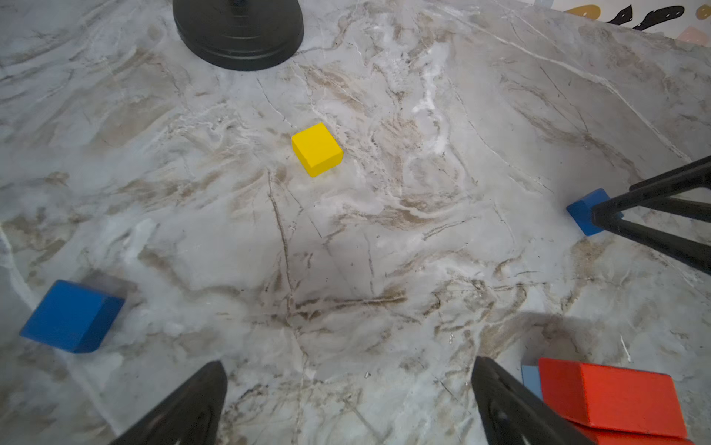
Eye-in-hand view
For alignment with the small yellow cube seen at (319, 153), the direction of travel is left.
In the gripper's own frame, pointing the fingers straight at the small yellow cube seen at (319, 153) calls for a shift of 22 millimeters left and 52 millimeters up.
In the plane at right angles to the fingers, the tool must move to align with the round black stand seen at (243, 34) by 92 millimeters left and 135 millimeters up.
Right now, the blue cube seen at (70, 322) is 159 millimeters from the gripper tips.
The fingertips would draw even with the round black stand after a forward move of 210 millimeters.
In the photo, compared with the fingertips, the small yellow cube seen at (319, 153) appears higher.
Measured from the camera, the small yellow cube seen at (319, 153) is 194 millimeters away.
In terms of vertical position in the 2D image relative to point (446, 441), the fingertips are further up.
